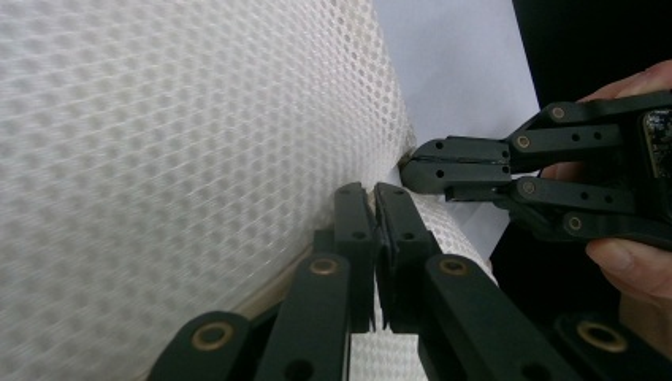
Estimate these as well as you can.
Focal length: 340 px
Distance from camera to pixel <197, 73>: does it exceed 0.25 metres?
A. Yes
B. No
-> B
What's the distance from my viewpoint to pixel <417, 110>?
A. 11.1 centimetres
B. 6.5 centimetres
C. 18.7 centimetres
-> C
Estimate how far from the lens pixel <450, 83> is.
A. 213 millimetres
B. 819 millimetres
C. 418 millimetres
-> A
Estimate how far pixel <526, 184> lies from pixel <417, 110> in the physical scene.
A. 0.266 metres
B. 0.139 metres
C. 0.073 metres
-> C
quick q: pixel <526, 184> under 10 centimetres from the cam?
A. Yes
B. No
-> B
